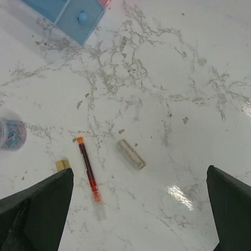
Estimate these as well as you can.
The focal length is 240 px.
The camera is separated from the thin red pen at (89,177) by 38.3 cm.
The camera is separated from the short grey-brown stick at (131,154) by 35.5 cm.
Centering the tool tip on the thin red pen at (89,177) calls for a sideways translation of 8.3 cm to the left.
Aligning the TCP with the short grey-brown stick at (131,154) requires a shift to the left.
